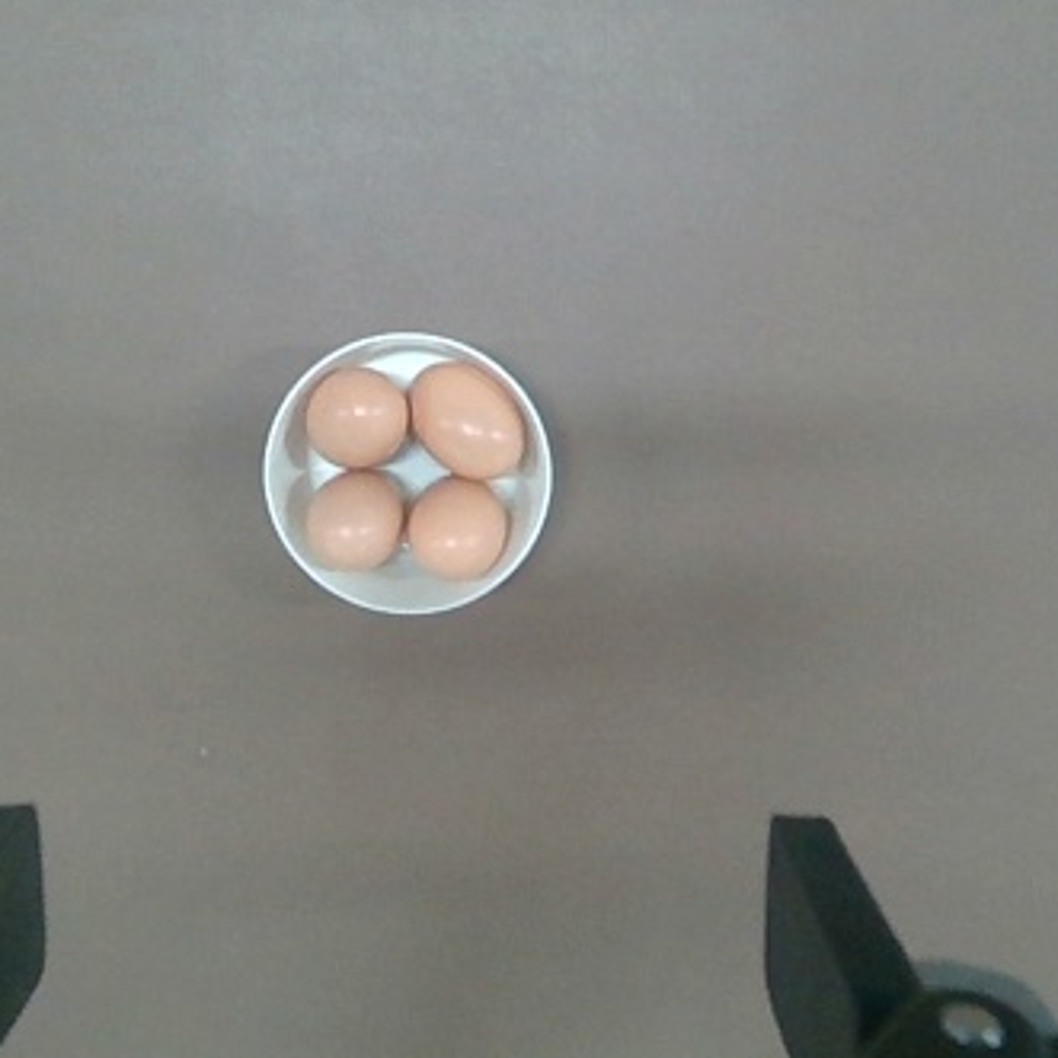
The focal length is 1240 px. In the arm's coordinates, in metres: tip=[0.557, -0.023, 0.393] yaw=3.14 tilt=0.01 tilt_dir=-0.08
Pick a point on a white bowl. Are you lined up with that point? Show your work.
White bowl: at (401, 583)
Going straight down, the gripper lands at: (469, 442)
Offset right in the image ≈ -0.030 m
Offset up in the image ≈ -0.060 m
Image right, in the arm's axes = (cos(yaw), sin(yaw)) = (cos(3.14), sin(3.14)) = (-1.000, 0.002)
Image up, in the arm's axes = (-sin(yaw), cos(yaw)) = (-0.002, -1.000)
Move = offset right × image right + offset up × image up = -0.030 × (-1.000, 0.002) + (-0.060) × (-0.002, -1.000) = (0.030, 0.060) m
Target = tip + move = (0.557, -0.023) + (0.030, 0.060) = (0.587, 0.037) m
Length of the move = √(0.030² + 0.060²) = 0.067 m
Lined up (within 0.02 m)? 0.067 ≥ 0.02, so no
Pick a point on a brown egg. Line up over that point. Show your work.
Brown egg: at (465, 413)
Going straight down, the gripper lands at: (469, 442)
Offset right in the image ≈ -0.002 m
Offset up in the image ≈ 0.012 m
Image right, in the arm's axes = (cos(yaw), sin(yaw)) = (cos(3.14), sin(3.14)) = (-1.000, 0.002)
Image up, in the arm's axes = (-sin(yaw), cos(yaw)) = (-0.002, -1.000)
Move = offset right × image right + offset up × image up = -0.002 × (-1.000, 0.002) + 0.012 × (-0.002, -1.000) = (0.002, -0.012) m
Target = tip + move = (0.557, -0.023) + (0.002, -0.012) = (0.559, -0.035) m
Length of the move = √(0.002² + (-0.012)²) = 0.012 m
Lined up before the move (within 0.02 m)? 0.012 < 0.02, so yes
